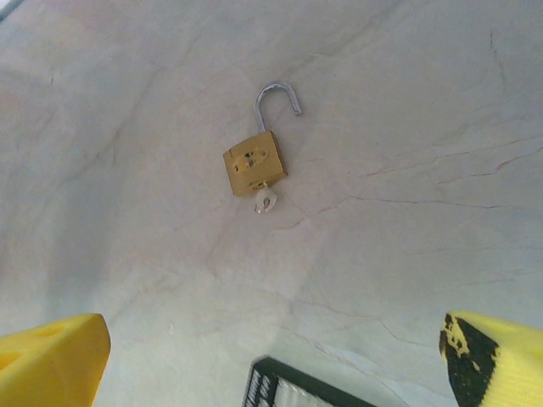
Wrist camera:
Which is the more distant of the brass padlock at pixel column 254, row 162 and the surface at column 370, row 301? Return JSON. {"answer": "brass padlock at pixel column 254, row 162"}
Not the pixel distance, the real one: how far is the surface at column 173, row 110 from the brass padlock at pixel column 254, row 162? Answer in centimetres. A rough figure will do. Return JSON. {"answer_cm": 13}
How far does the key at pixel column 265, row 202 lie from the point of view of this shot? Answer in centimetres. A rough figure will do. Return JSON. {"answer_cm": 27}
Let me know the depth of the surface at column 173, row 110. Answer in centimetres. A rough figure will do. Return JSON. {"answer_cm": 34}
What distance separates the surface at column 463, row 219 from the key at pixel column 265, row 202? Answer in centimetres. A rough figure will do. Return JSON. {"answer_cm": 14}
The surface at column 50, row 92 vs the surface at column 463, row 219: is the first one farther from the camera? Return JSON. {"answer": true}
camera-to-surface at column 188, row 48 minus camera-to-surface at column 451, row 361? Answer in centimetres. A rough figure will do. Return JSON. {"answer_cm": 26}
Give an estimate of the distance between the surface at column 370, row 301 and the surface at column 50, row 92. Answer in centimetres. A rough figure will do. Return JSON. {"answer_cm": 51}
